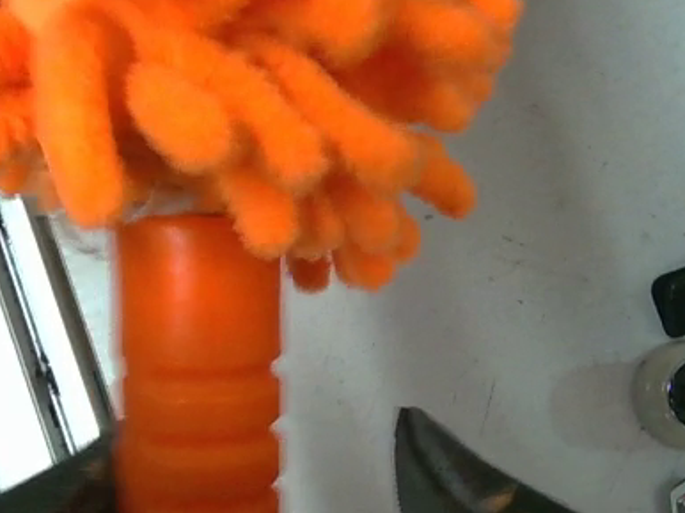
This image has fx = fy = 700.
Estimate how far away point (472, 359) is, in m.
0.24
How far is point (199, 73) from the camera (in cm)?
9.1
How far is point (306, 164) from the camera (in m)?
0.09
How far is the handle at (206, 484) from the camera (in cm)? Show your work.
Real size ≈ 2.3 cm
Endpoints: (119, 484), (274, 484)
Size in pixels = 274 − 119 = 155 px
Depth = focal length × real size ÷ size in pixels = 700 × 2.3 ÷ 155 = 10.4 cm
